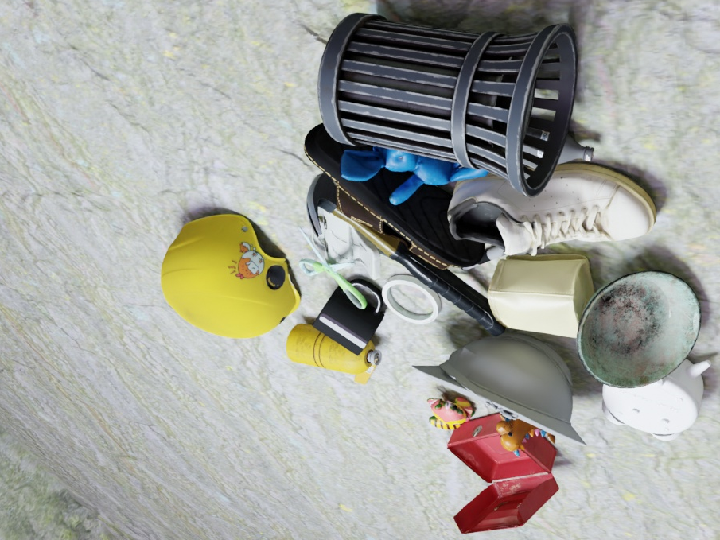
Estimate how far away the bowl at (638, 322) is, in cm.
88.9
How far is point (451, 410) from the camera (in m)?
1.23
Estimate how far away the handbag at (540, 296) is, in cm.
94.5
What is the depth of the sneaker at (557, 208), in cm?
83.3
